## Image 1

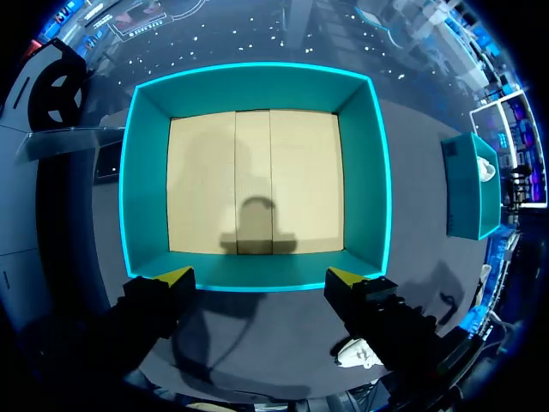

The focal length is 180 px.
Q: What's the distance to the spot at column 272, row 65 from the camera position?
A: 19.5 cm
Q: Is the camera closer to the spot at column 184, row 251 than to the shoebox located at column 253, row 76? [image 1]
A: no
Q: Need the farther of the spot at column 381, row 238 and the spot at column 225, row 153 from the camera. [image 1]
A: the spot at column 225, row 153
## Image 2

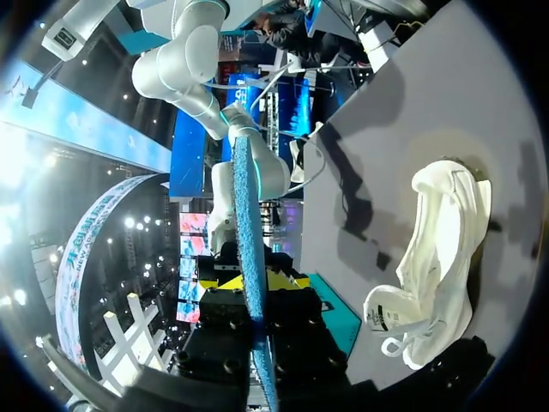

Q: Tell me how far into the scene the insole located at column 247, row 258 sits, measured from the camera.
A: 6.8 cm
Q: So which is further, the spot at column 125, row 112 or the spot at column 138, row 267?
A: the spot at column 138, row 267
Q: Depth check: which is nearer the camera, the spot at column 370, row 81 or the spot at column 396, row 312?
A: the spot at column 396, row 312
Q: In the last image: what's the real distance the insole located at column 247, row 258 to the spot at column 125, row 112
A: 576.8 cm
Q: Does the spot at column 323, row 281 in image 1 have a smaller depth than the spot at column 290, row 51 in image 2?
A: yes
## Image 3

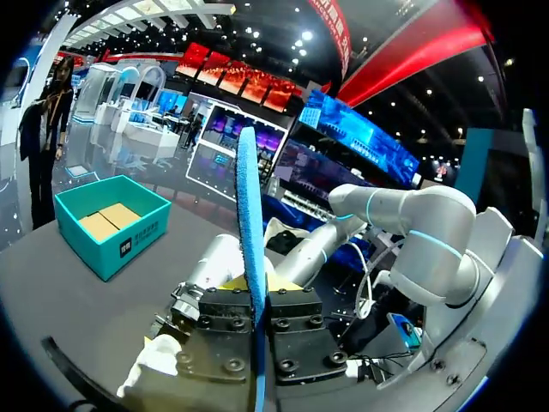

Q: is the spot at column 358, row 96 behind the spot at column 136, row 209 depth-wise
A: yes
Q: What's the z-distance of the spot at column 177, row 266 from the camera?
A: 54.1 cm
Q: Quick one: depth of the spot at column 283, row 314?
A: 7.4 cm
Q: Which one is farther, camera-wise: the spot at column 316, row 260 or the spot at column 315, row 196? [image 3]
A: the spot at column 315, row 196
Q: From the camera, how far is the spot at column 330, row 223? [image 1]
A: 33.9 cm
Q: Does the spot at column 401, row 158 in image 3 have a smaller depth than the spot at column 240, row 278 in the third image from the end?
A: no
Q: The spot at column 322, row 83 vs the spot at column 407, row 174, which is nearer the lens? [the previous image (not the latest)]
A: the spot at column 407, row 174
